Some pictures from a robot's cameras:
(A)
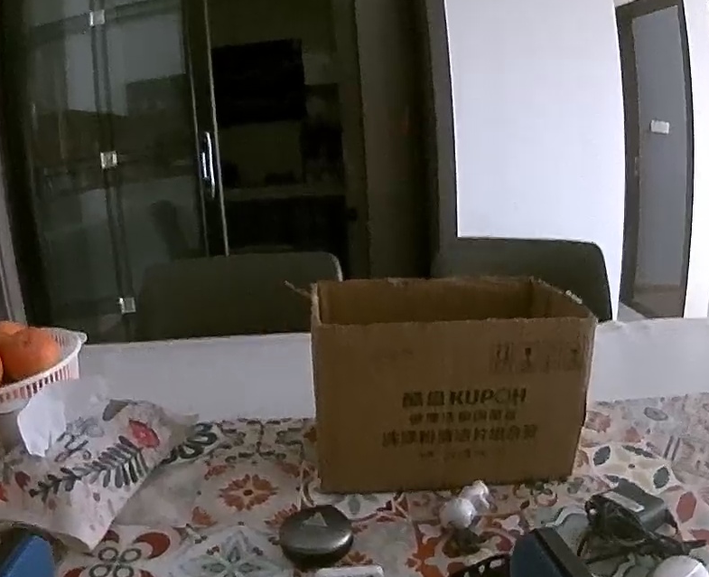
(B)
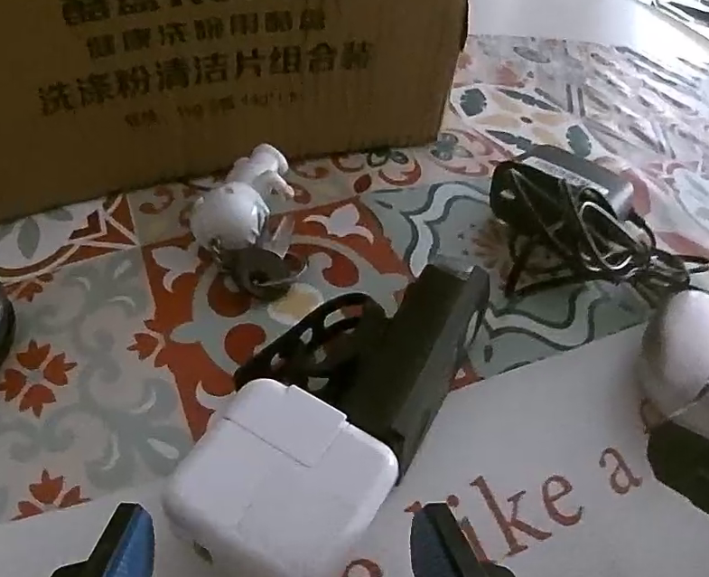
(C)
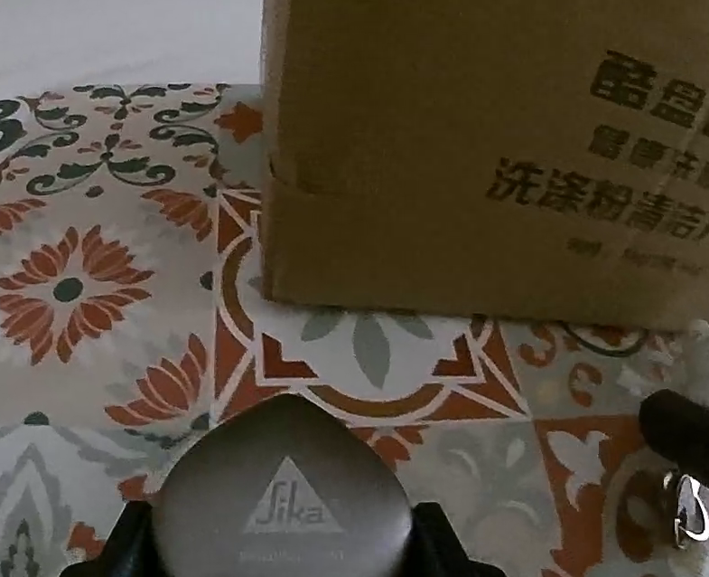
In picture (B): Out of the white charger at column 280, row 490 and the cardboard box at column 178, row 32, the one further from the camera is the cardboard box.
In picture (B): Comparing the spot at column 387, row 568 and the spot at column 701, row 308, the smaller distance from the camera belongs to the spot at column 387, row 568.
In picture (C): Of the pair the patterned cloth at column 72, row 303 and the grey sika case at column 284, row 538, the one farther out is the patterned cloth.
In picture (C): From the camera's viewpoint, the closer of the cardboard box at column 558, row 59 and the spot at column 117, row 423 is the cardboard box at column 558, row 59.
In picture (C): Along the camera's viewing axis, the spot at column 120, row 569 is 7.8cm out.
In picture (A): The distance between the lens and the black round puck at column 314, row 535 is 36.4cm.
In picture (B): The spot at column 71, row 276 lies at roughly 19.2cm from the camera.
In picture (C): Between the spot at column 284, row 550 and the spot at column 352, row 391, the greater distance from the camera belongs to the spot at column 352, row 391.
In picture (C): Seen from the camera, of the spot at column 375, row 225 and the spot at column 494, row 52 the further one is the spot at column 375, row 225.
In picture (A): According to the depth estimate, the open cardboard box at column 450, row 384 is 42.3cm from the camera.
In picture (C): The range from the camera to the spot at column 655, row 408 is 14.3cm.
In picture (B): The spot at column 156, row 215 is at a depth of 22.0cm.
